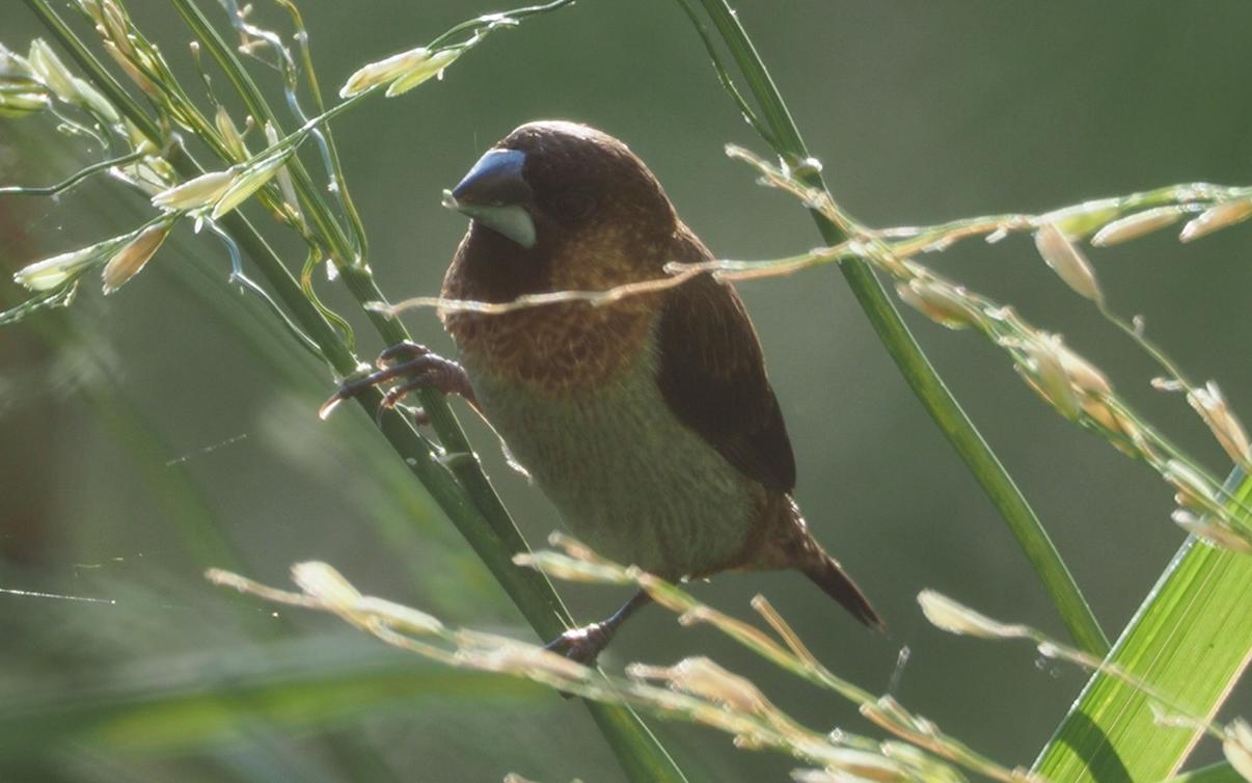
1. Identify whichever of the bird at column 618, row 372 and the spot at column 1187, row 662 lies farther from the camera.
The bird at column 618, row 372.
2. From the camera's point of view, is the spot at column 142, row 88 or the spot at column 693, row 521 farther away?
The spot at column 693, row 521.
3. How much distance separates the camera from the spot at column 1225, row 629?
9.3 inches.
